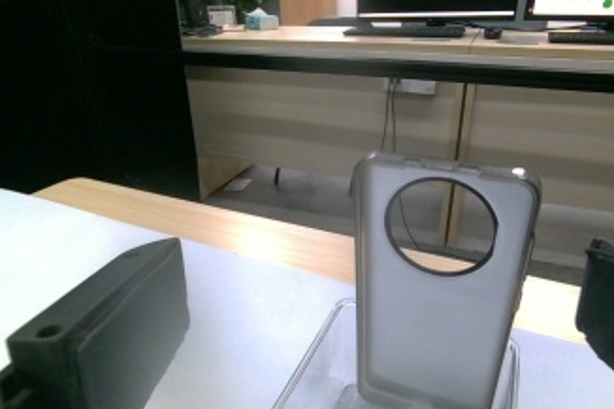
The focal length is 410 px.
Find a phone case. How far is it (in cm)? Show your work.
Pixel: (434, 315)
Endpoints: (357, 286), (516, 303)
Apparent size = √((516 − 357)² + (303 − 286)²) = 160 px
Physical size ≈ 7.9 cm
Distance from the camera = focal length × physical size / apparent size = 410 × 7.9 / 160 = 20.2 cm
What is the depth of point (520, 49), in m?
1.170
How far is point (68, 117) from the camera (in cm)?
119.9
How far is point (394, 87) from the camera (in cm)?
135.3
